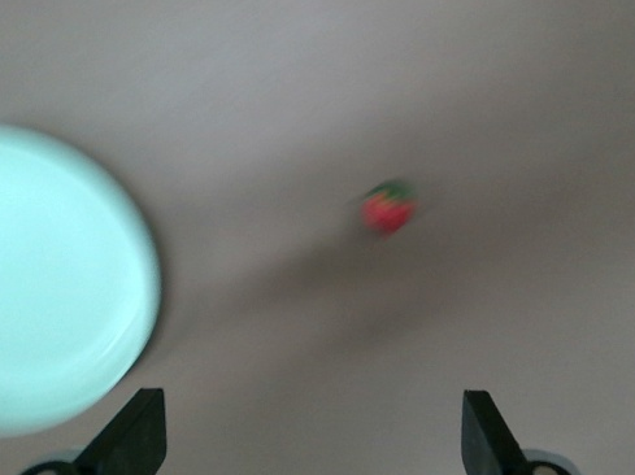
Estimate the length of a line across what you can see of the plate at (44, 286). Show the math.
Actual size: about 20.0 cm
Opposite edges: (43, 135), (43, 428)
Size in the image = 428 - 135 = 293 px
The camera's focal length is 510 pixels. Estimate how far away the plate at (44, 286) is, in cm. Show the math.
Depth = focal length * actual size / size in the image = 510 * 20.0 / 293 = 34.8 cm
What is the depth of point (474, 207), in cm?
36.7
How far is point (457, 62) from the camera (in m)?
0.35
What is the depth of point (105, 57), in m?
0.32
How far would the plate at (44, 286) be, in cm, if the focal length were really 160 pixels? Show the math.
Depth = focal length * actual size / size in the image = 160 * 20.0 / 293 = 10.9 cm
